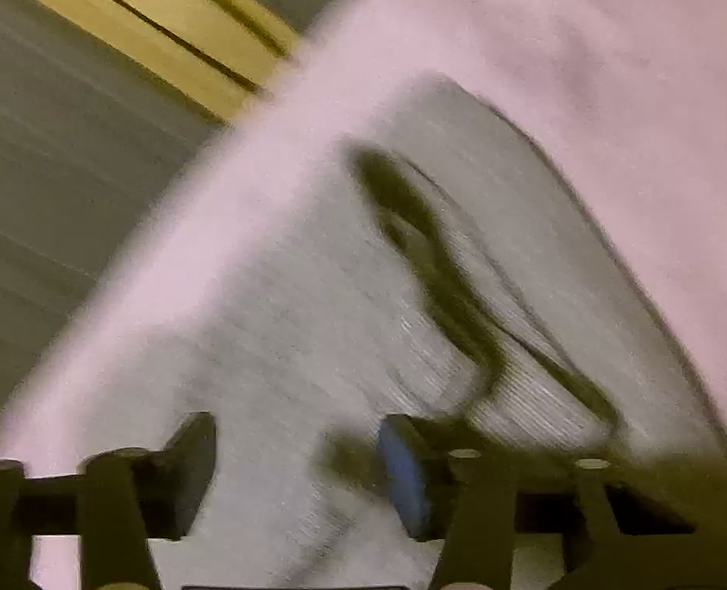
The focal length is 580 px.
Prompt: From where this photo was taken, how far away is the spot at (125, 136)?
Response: 48.6 in

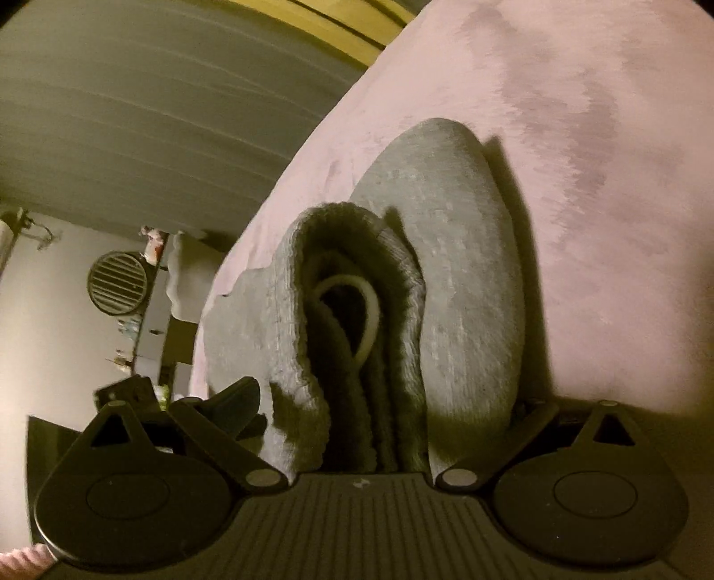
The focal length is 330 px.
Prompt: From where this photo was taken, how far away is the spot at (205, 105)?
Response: 41.5 in

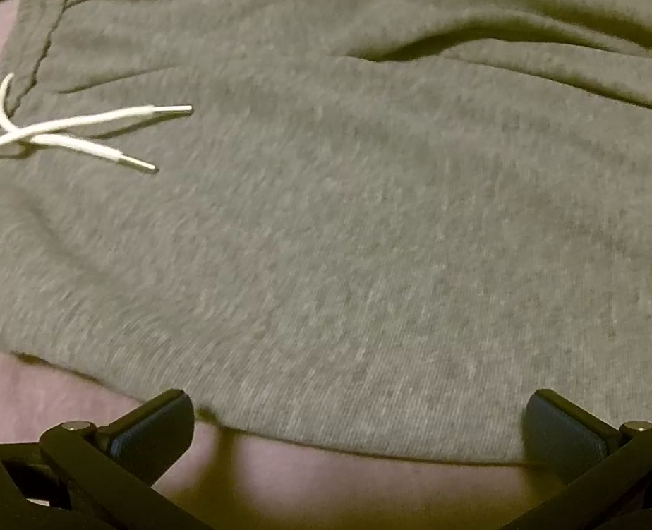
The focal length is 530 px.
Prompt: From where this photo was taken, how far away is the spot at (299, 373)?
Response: 6.5 in

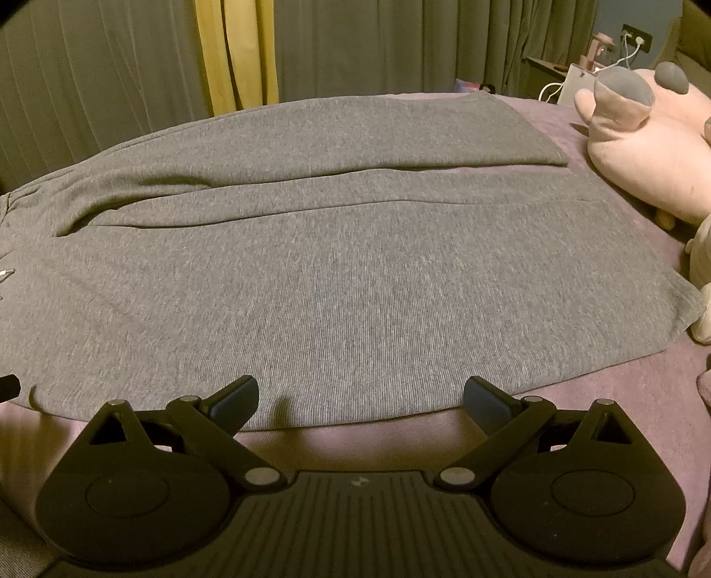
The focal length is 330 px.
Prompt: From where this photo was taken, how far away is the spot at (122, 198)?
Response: 10.2 in

